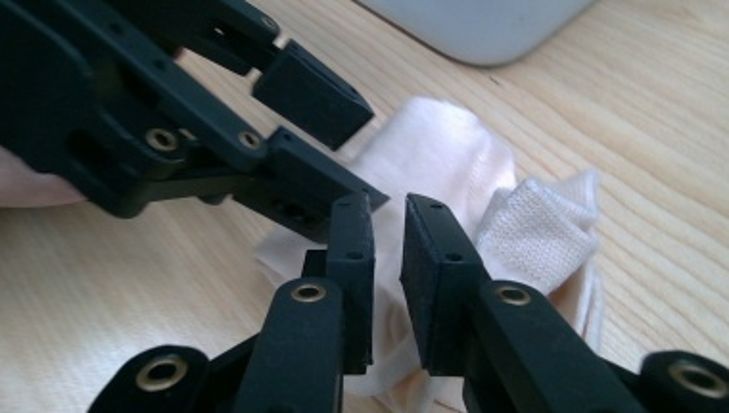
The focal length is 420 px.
I need to know which of the sock at (x=520, y=235) and the surface at (x=336, y=260) is farther from the camera.
Answer: the sock at (x=520, y=235)
I need to know which of the surface at (x=158, y=129) and the surface at (x=467, y=135) is farther from the camera.
Answer: the surface at (x=467, y=135)
I need to know which of the surface at (x=359, y=348) and the surface at (x=43, y=333) is farther from the camera.
Answer: the surface at (x=43, y=333)
need distance the sock at (x=520, y=235) to the surface at (x=43, y=333)
A rough figure will do.
Answer: 15 cm
Tell me the distance from the camera to the surface at (x=48, y=12). A rough figure will do.
Answer: 7 cm
What depth does the camera see the surface at (x=455, y=250) at? A rough figure will do.
Answer: 8 cm
Kindly provide the distance between the surface at (x=467, y=135) and the surface at (x=48, y=12). A rough figure will do.
Answer: 11 cm
